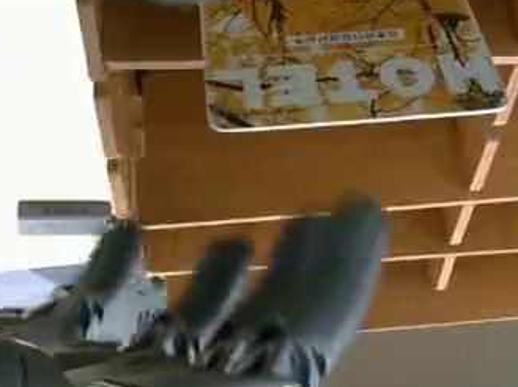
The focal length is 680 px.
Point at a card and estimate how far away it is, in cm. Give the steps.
Pixel: (350, 51)
Opposite edges: (204, 54), (484, 39)
Span in the image = √((484 - 204)² + (54 - 39)²) = 280 px
Actual span ≈ 5.4 cm
Distance from the camera = focal length · actual span / span in the image = 680 · 5.4 / 280 = 13.1 cm
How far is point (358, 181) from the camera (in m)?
0.206
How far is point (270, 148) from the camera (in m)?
0.213
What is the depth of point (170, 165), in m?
0.212
